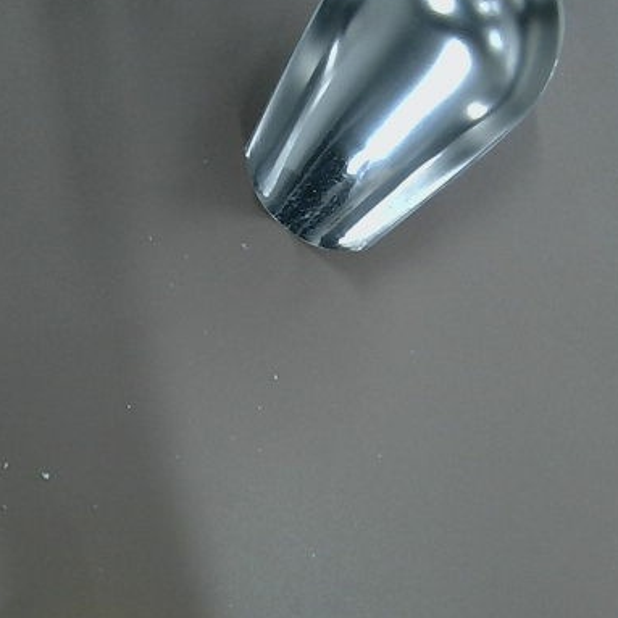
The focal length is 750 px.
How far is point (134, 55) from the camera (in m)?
0.349
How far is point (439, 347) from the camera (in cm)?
35.4
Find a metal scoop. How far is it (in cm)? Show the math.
Position in the image: (426, 50)
Edge pixels: (313, 16), (499, 139)
Span in pixels = √((499 - 313)² + (139 - 16)²) = 223 px
Actual span ≈ 9.6 cm
Depth = focal length × actual span / span in pixels = 750 × 9.6 / 223 = 32.3 cm
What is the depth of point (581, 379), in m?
0.355
